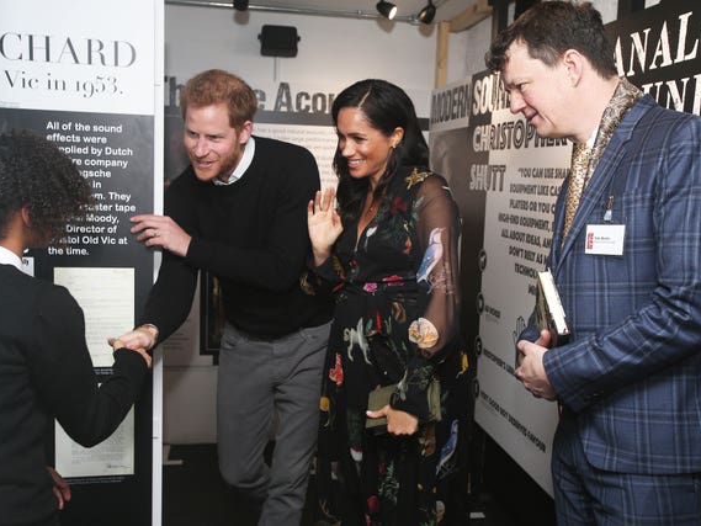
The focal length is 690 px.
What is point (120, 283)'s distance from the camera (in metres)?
1.91

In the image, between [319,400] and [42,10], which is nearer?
[42,10]

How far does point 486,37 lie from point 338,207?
2.05 m

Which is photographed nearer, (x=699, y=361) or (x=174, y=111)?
(x=699, y=361)

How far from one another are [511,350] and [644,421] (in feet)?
5.41

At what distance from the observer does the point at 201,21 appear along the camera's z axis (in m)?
4.06

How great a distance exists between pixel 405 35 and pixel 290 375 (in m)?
2.61

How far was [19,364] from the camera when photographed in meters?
1.20

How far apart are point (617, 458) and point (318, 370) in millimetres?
1291

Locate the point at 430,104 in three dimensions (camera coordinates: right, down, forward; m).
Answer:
(0.48, -0.95, 4.12)

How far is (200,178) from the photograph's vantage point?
2314mm

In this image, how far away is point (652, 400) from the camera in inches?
52.4

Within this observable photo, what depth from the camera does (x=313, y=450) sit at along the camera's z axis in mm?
2510

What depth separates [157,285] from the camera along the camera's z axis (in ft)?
6.54

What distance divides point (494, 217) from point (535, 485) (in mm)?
1231

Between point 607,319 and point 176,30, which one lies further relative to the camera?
point 176,30

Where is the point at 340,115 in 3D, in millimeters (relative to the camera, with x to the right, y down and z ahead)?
(-31, -473, 2205)

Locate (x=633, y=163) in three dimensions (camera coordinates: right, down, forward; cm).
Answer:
(55, -19, 133)

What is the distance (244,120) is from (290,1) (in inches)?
77.2

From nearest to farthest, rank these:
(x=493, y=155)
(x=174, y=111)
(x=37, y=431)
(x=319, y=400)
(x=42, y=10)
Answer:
(x=37, y=431) → (x=42, y=10) → (x=319, y=400) → (x=493, y=155) → (x=174, y=111)

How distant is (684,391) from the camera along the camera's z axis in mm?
1319

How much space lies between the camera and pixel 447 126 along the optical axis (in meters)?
3.85

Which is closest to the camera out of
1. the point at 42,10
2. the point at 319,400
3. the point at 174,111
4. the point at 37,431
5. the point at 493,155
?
the point at 37,431
